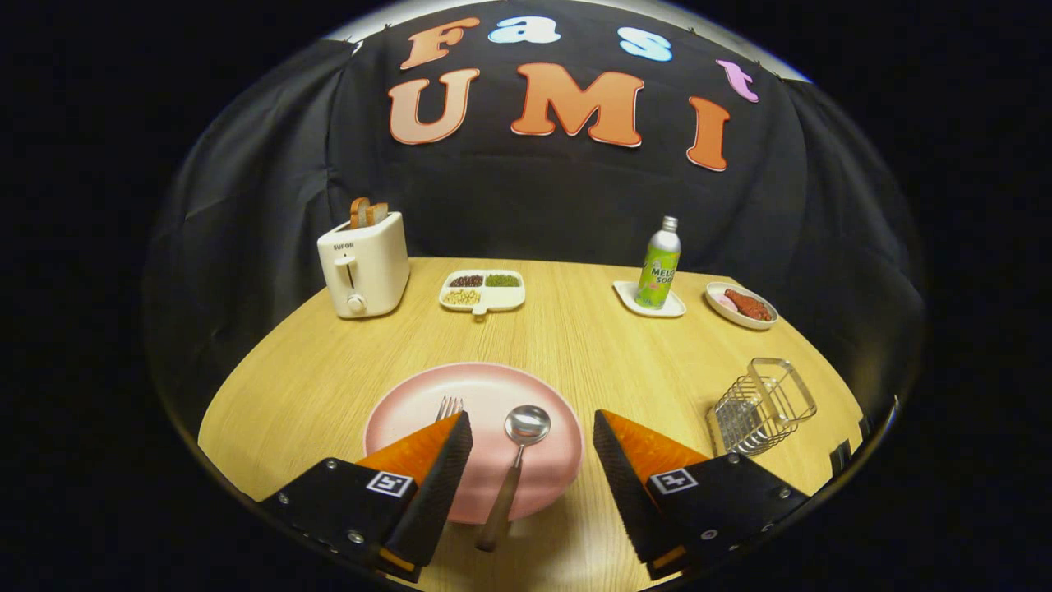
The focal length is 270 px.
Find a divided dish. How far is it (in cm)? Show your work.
Position in the image: (482, 292)
Edges: (439, 293), (524, 290)
Apparent size = sqrt((524 - 439)^2 + (293 - 290)^2) = 85 px
Actual size: about 16.1 cm
Distance from the camera = focal length * actual size / apparent size = 270 * 16.1 / 85 = 51.1 cm
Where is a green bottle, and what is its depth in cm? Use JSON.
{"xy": [658, 263], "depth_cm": 43.4}
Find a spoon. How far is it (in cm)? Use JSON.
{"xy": [515, 460], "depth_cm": 20.6}
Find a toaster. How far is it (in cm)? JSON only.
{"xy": [365, 268], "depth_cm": 36.4}
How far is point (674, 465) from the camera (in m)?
0.077
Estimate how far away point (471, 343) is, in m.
0.379
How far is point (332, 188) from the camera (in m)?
0.649
